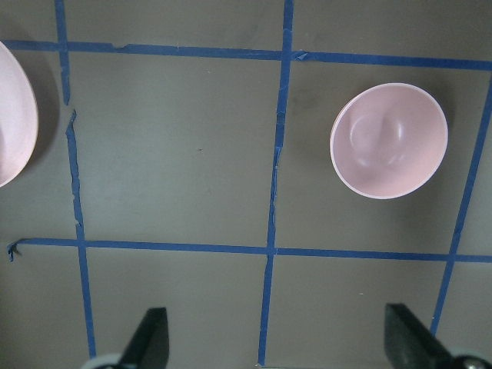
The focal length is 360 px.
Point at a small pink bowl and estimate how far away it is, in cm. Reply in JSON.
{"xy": [388, 140], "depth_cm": 40.9}
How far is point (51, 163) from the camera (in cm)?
42.3
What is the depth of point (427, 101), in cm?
35.5
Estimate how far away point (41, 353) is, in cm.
50.8
